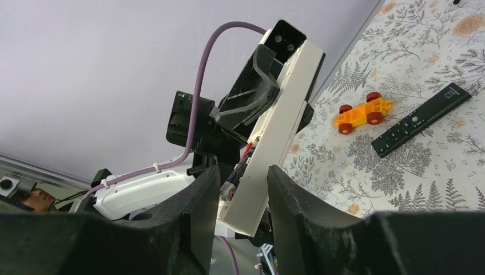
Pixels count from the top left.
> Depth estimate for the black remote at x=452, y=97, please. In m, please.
About 0.366 m from the camera.
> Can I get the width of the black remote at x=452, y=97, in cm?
I'd estimate 3.4 cm.
